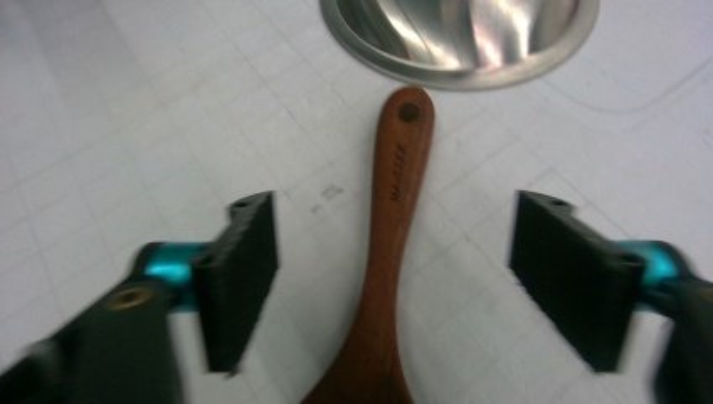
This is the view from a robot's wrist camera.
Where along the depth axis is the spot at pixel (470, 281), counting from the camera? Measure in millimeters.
about 134 mm
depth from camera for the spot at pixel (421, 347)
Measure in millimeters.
about 126 mm
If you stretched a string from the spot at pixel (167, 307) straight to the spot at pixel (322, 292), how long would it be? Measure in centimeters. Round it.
about 8 cm
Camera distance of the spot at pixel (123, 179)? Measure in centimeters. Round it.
about 16 cm
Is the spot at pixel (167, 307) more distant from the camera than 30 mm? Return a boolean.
true
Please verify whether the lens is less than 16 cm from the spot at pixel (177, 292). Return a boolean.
true
